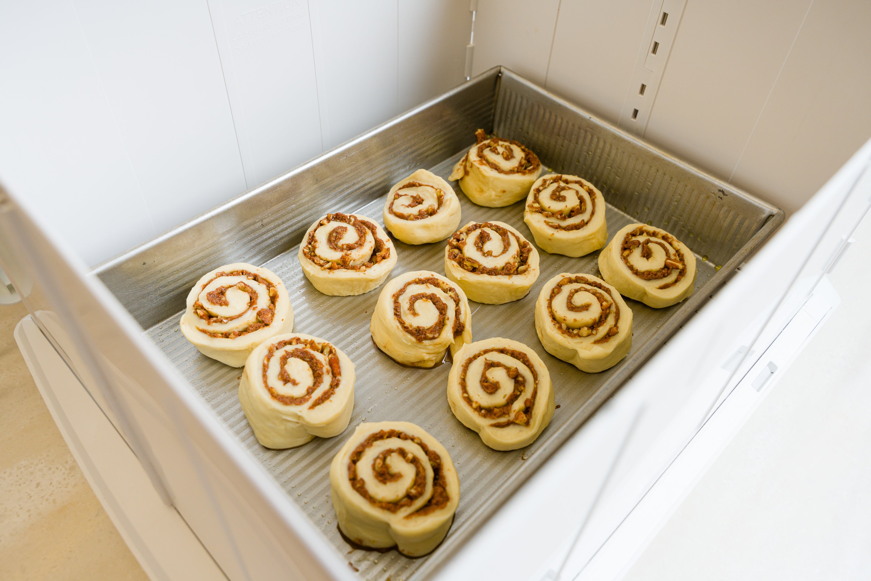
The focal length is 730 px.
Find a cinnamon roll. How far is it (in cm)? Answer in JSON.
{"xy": [394, 488], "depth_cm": 38.2}
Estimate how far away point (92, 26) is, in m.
0.379
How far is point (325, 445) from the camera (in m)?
0.426
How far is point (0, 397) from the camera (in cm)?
50.3
